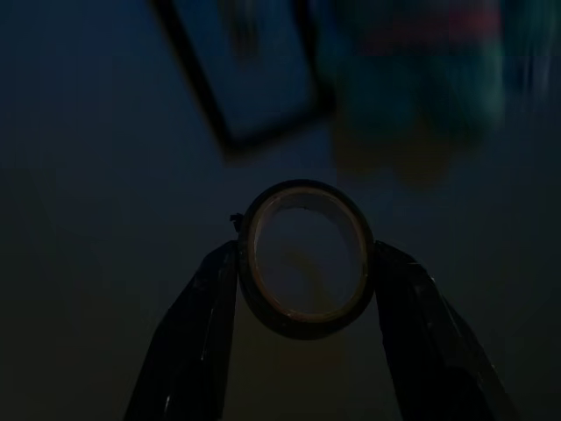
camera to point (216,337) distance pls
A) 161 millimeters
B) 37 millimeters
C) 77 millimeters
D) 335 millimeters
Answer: C) 77 millimeters
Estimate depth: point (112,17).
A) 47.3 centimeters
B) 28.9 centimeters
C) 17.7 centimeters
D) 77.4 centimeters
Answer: C) 17.7 centimeters
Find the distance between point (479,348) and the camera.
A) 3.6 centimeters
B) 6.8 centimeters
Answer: B) 6.8 centimeters
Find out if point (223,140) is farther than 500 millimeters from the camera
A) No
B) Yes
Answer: A) No
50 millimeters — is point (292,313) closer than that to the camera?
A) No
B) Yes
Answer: A) No
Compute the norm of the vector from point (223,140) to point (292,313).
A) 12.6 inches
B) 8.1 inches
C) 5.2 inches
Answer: C) 5.2 inches
